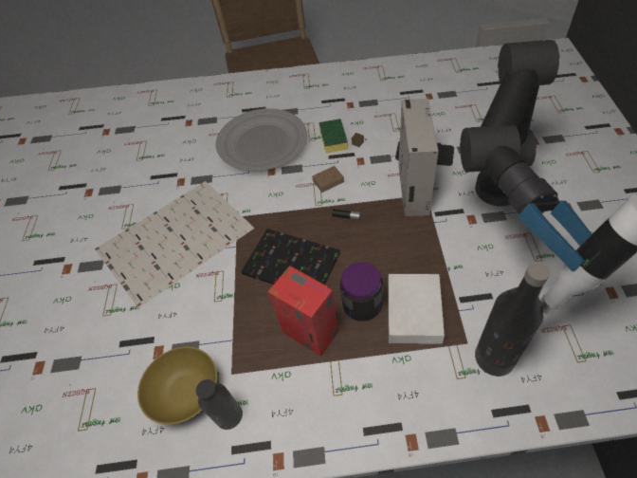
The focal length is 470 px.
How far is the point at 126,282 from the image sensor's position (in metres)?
1.06

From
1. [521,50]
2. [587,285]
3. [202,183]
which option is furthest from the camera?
[202,183]

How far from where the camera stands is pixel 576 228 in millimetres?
740

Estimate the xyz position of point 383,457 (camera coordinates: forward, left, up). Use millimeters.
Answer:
(790, -110, -367)

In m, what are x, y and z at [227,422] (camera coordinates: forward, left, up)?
(0.820, 0.152, -0.311)

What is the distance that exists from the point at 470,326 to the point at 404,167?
0.37 m

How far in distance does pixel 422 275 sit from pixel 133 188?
75.7 centimetres

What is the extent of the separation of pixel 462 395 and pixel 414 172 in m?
0.45

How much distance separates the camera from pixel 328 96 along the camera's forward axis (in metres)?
1.38

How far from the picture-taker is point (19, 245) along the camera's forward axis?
3.785 ft

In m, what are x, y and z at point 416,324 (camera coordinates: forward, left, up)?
(0.883, -0.186, -0.162)

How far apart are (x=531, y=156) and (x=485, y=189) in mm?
133

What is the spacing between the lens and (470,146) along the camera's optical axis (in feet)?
2.64

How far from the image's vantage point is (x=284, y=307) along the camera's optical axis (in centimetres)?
82.2

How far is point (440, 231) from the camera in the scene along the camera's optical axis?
3.451 feet

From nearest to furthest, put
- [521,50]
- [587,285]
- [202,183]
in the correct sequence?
[587,285], [521,50], [202,183]

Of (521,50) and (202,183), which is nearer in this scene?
(521,50)

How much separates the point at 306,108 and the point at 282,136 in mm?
131

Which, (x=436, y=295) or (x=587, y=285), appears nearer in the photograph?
(x=587, y=285)

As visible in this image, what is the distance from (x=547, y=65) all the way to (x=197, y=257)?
808 mm

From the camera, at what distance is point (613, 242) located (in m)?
0.63

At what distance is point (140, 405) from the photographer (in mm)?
848
